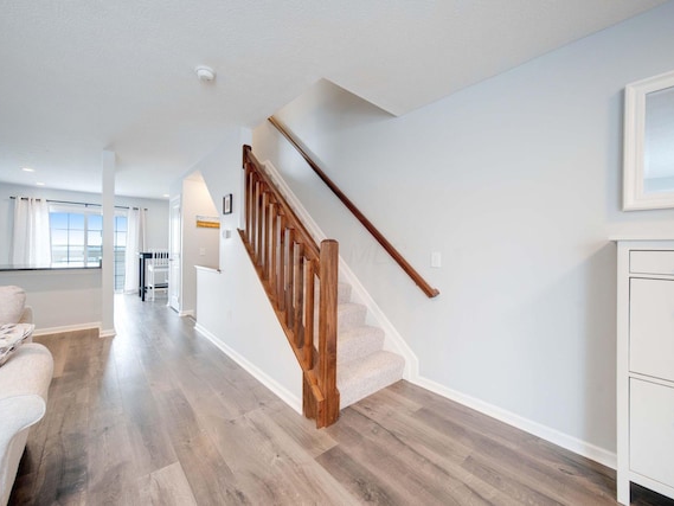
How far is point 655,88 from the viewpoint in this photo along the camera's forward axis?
143 cm

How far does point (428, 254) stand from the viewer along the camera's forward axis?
91.7 inches

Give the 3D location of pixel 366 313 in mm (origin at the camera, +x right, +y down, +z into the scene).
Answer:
(277, 580, 2767)

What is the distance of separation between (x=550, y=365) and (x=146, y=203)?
857 cm

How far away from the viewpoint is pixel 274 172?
13.3 ft

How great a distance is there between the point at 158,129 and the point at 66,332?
299cm

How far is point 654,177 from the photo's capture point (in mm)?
1442

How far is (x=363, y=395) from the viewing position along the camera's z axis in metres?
2.14

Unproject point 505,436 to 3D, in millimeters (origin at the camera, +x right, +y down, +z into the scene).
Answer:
(1011, 1109, 1765)

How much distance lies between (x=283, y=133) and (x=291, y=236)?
2.40m

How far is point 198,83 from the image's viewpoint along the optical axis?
2122mm

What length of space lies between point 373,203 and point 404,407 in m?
1.73

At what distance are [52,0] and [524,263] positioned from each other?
2944mm

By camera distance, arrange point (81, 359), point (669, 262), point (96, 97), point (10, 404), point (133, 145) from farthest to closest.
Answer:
1. point (133, 145)
2. point (81, 359)
3. point (96, 97)
4. point (669, 262)
5. point (10, 404)

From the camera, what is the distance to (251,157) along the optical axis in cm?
287

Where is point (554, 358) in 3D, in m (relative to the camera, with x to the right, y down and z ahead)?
(1.29, 0.63, 1.74)

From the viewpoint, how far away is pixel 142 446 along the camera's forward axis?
159 cm

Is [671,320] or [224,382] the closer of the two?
[671,320]

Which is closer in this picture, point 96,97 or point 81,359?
point 96,97

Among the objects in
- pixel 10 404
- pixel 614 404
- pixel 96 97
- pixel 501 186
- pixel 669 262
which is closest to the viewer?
pixel 10 404

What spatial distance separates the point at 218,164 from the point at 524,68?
305cm

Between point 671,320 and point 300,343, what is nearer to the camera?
point 671,320

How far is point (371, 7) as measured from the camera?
1.42m
